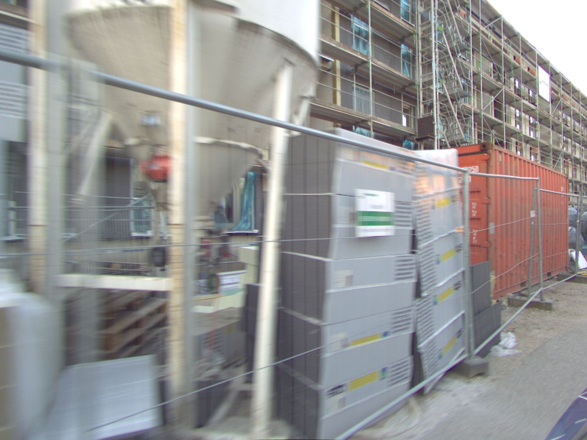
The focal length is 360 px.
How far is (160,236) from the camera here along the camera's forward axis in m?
8.92

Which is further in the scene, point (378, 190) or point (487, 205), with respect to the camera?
point (487, 205)

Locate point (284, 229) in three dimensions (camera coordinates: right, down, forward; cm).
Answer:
(-6, 6, 262)

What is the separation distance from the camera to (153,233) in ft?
28.4

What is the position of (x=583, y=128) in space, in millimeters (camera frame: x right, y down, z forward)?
(28087, -8551, 34799)

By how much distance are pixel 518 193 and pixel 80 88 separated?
7.31 m

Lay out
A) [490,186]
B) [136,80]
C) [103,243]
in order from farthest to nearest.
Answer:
1. [103,243]
2. [490,186]
3. [136,80]

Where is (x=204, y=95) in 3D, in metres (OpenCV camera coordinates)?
(-0.34, -0.46, 1.39)

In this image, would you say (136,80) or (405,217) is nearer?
(136,80)

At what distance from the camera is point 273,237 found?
2.63m

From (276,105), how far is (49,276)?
13.4ft

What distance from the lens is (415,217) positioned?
9.85 ft

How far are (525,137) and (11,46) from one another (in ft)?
96.2

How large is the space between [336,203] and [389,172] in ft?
2.07

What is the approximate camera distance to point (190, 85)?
1317 mm

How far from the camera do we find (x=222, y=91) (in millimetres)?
1338

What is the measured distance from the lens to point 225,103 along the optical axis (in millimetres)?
1355

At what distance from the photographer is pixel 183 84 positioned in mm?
1309

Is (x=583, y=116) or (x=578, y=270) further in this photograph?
(x=583, y=116)

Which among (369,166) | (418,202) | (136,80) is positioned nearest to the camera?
(136,80)

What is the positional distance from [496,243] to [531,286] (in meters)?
2.42

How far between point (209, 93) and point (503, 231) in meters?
6.20

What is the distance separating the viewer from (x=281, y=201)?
2718 millimetres
